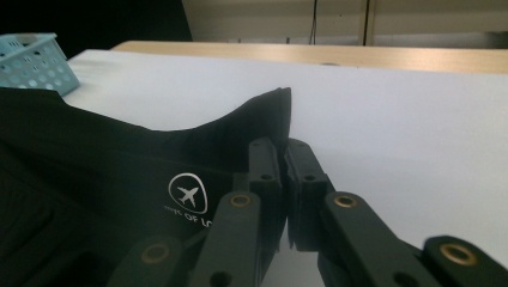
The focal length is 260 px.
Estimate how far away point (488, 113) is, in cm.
21.9
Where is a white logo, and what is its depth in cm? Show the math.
Position in the image: (189, 199)
Endpoints: (187, 173), (187, 209)
Apparent size = 209 - 173 = 36 px
Real size ≈ 2.1 cm
Depth = focal length · real size / apparent size = 260 · 2.1 / 36 = 15.2 cm
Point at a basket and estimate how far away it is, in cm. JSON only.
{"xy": [34, 66], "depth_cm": 38.0}
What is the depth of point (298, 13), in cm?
132.7
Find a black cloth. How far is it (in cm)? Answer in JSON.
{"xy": [64, 232], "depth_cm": 19.7}
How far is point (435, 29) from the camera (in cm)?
116.2
